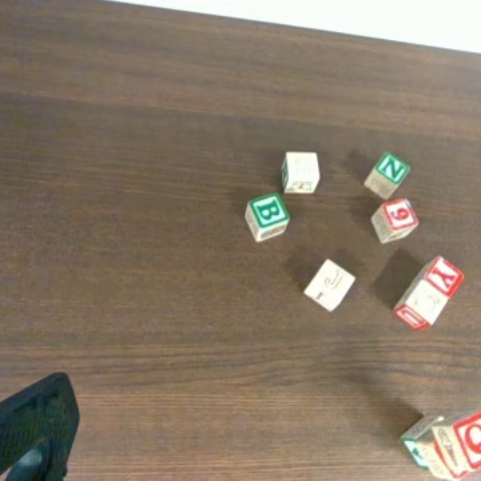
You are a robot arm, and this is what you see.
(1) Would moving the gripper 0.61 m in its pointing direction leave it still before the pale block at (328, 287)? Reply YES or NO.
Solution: NO.
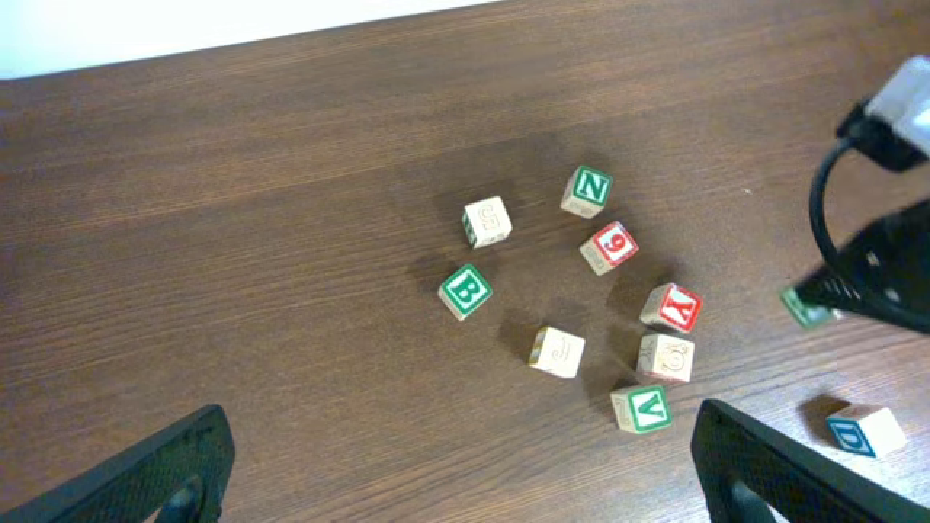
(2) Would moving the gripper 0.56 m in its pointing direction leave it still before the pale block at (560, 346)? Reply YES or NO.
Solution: NO.
